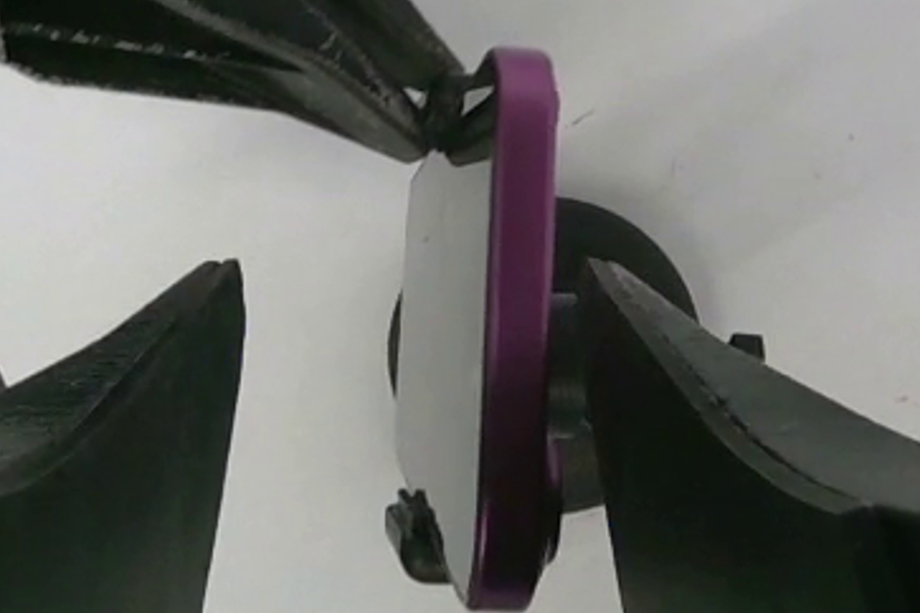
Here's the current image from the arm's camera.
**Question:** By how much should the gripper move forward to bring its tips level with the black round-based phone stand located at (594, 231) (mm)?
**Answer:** 129mm along the approach axis.

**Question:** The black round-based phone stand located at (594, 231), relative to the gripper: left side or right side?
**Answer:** Right.

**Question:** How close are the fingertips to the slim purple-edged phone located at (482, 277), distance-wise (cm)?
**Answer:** Around 2.7cm, I'd say.

